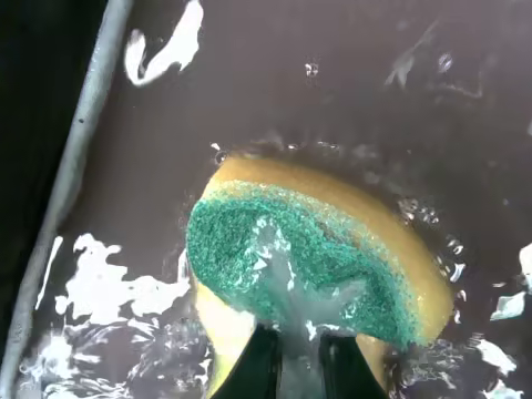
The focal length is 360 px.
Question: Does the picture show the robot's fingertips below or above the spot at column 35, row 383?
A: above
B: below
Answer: A: above

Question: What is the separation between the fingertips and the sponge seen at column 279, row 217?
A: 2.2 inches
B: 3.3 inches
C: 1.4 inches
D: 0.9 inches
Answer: C: 1.4 inches

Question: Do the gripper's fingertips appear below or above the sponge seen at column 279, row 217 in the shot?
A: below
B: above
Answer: A: below

